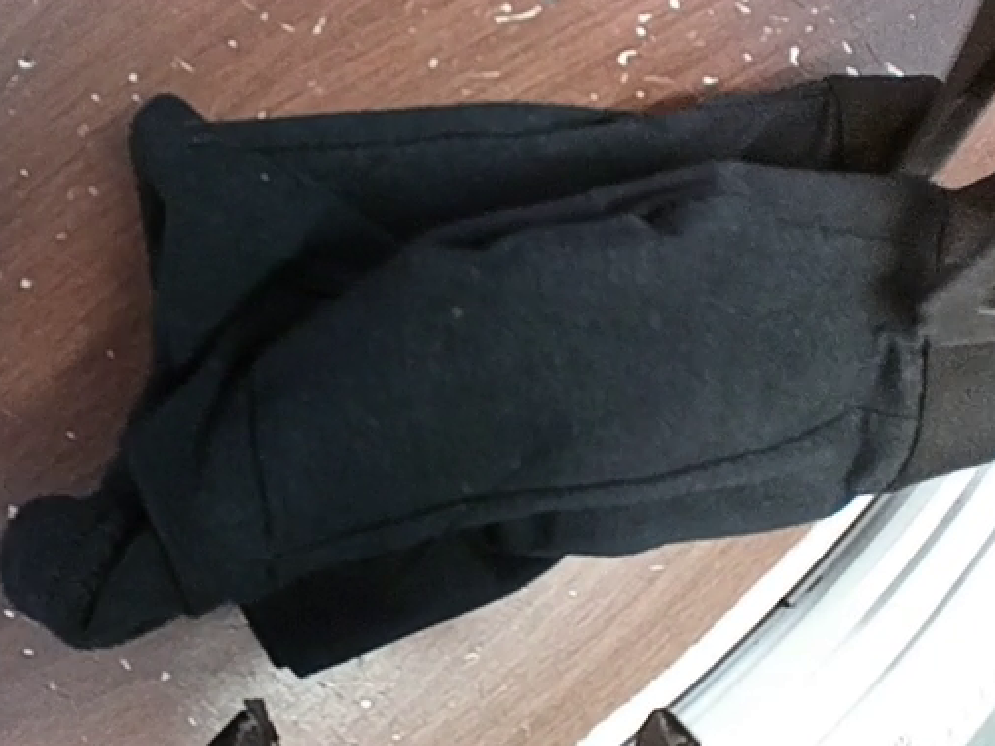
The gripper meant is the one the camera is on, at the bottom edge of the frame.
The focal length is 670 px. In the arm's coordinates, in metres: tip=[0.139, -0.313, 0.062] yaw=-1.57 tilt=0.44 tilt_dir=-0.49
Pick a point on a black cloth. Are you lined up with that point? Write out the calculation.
Black cloth: at (472, 346)
Where the gripper would land: (411, 644)
Error right in the picture ≈ 0.008 m
Error up in the picture ≈ 0.061 m
Picture right, in the arm's axes = (cos(yaw), sin(yaw)) = (cos(-1.57), sin(-1.57)) = (0.001, -1.000)
Picture up, in the arm's axes = (-sin(yaw), cos(yaw)) = (1.000, 0.001)
Move = error right × picture right + error up × picture up = 0.008 × (0.001, -1.000) + 0.061 × (1.000, 0.001) = (0.061, -0.008) m
New position = tip + move = (0.139, -0.313) + (0.061, -0.008) = (0.200, -0.321) m
Distance to move = √(0.061² + (-0.008)²) = 0.062 m
Lined up (within 0.02 m)? 0.062 ≥ 0.02, so no
